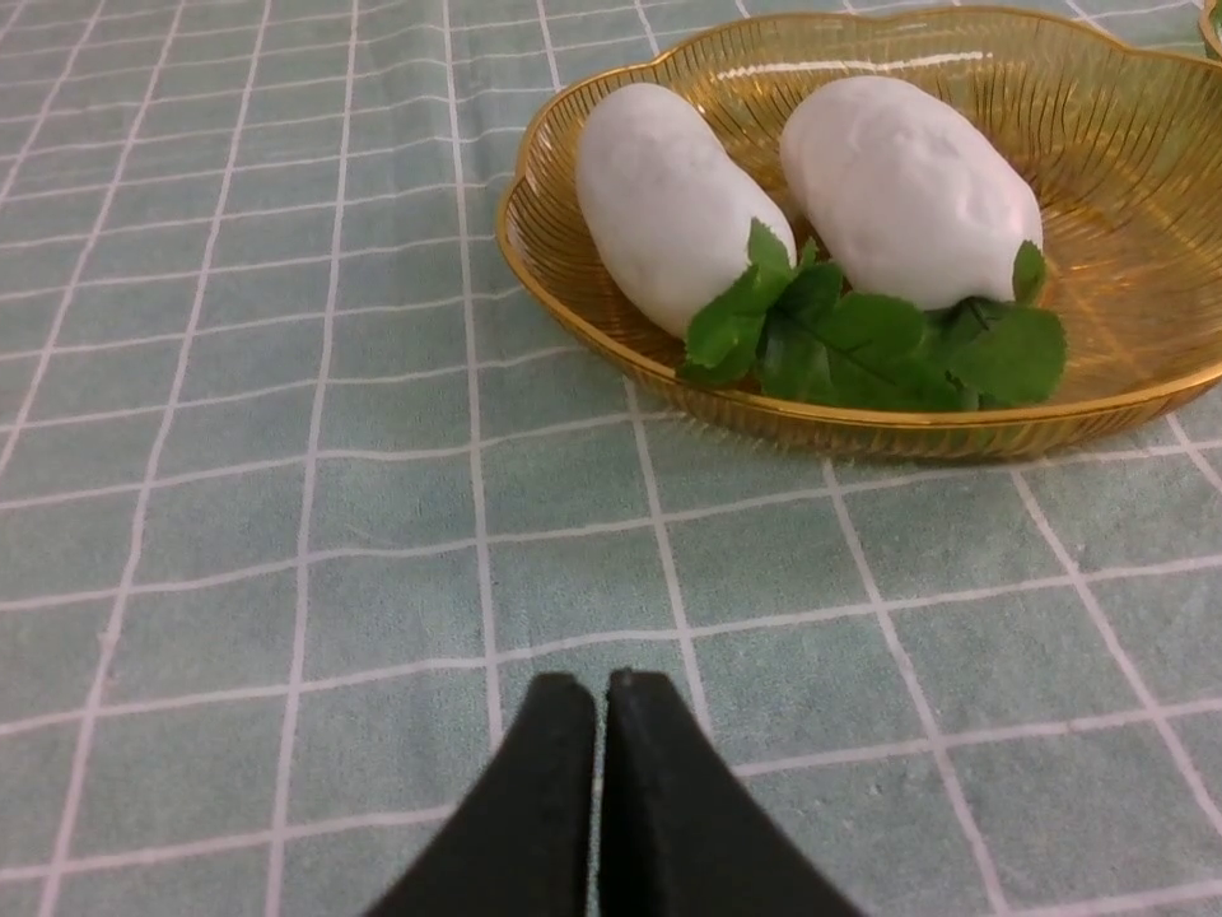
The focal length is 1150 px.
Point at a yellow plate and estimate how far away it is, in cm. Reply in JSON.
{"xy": [1193, 242], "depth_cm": 36.8}
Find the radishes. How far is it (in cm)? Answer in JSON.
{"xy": [671, 205], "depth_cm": 32.7}
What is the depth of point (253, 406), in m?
0.360
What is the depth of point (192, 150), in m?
0.500
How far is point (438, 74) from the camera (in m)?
0.535
